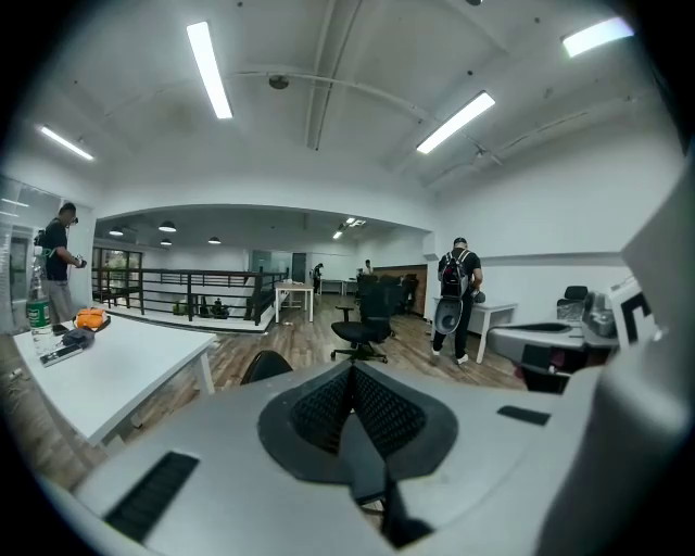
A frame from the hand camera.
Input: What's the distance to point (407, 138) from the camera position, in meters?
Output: Looks like 2.21 m.
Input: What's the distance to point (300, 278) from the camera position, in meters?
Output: Looks like 5.27 m.
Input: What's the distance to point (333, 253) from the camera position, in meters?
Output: Looks like 5.38 m.
